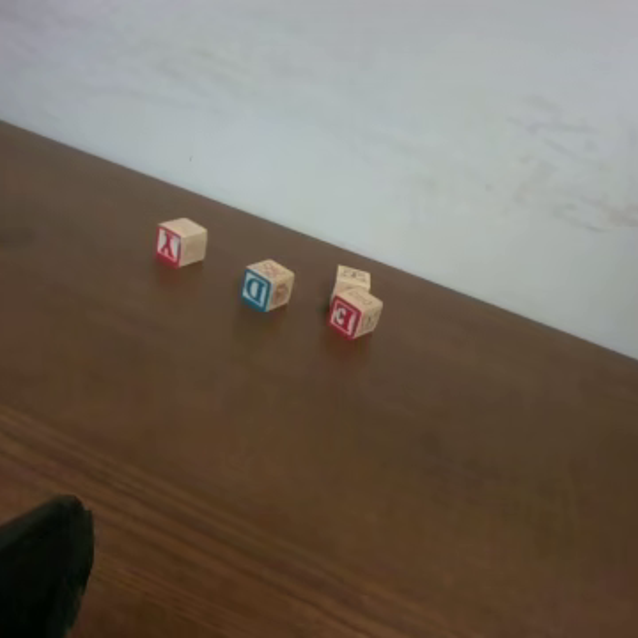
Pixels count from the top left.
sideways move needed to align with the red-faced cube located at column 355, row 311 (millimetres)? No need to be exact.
left 12 millimetres
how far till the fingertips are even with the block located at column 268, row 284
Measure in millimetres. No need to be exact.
approx. 363 millimetres
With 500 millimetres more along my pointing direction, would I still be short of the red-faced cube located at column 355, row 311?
no
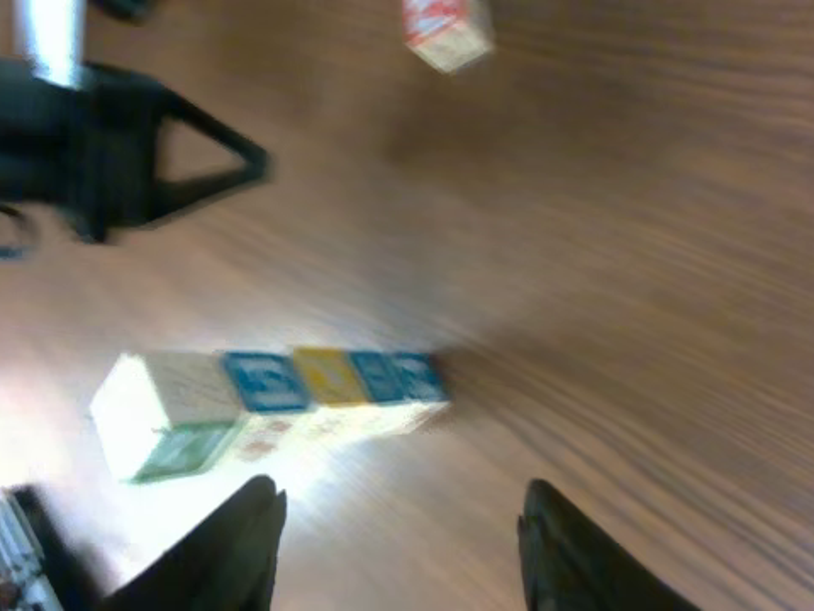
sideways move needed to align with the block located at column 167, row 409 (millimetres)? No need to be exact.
left 68 millimetres
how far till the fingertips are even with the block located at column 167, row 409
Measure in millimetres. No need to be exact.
approx. 63 millimetres
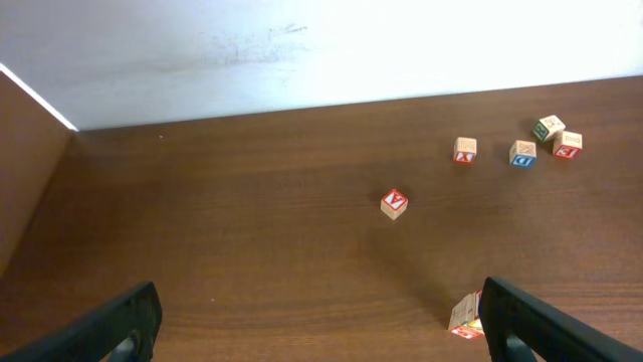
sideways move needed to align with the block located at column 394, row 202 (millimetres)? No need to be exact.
right 110 millimetres
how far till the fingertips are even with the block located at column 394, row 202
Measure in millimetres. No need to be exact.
approx. 369 millimetres
